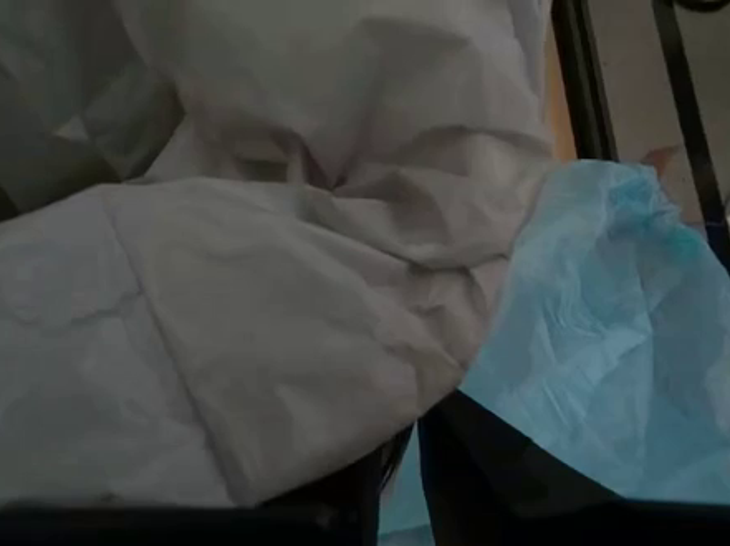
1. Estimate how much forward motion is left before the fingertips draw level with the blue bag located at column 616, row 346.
About 0.109 m.
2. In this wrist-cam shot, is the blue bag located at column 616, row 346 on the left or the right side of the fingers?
Right.
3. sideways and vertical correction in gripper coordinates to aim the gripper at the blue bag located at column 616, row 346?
0.105 m right / 0.042 m down.
